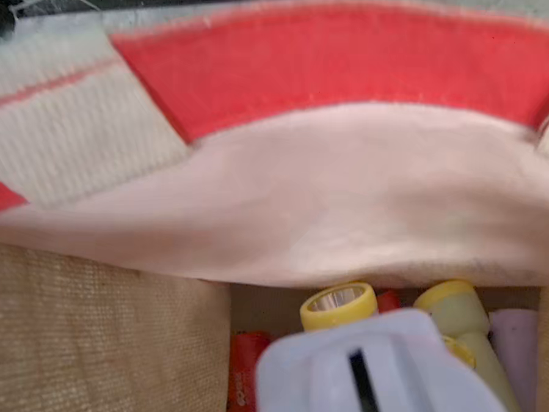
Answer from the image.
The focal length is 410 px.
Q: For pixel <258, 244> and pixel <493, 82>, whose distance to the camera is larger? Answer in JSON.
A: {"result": "pixel <258, 244>"}
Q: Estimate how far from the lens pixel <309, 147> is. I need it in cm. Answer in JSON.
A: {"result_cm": 10.8}
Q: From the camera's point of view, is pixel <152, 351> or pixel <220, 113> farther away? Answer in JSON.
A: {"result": "pixel <152, 351>"}
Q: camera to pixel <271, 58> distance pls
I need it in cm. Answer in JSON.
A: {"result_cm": 9.0}
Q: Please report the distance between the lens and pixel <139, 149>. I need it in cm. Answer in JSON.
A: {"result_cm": 10.6}
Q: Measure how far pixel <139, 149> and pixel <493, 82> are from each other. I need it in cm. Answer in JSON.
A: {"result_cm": 8.0}
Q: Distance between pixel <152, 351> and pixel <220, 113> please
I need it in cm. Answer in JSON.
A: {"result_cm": 13.2}
